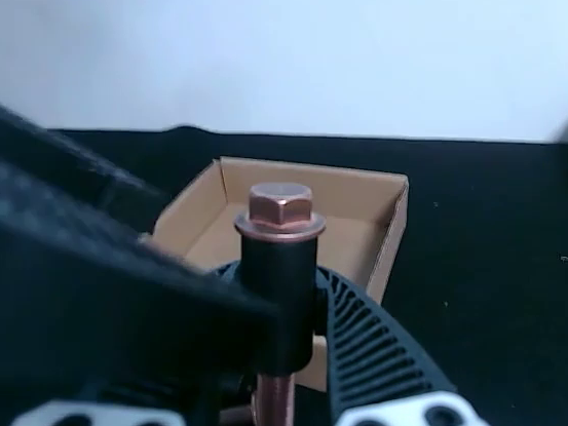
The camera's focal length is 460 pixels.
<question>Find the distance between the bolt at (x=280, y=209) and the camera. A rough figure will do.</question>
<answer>11cm.</answer>
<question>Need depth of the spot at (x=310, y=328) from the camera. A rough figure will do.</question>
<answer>12cm.</answer>
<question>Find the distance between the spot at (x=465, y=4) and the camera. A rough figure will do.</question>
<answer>38cm.</answer>
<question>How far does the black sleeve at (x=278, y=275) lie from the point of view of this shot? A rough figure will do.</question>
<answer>11cm.</answer>
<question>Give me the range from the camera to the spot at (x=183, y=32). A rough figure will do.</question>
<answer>49cm.</answer>
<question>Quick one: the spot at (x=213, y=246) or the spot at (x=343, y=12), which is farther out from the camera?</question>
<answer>The spot at (x=343, y=12).</answer>
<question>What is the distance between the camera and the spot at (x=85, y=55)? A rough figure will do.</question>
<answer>55cm.</answer>
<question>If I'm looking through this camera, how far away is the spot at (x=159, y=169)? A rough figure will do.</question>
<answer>49cm.</answer>
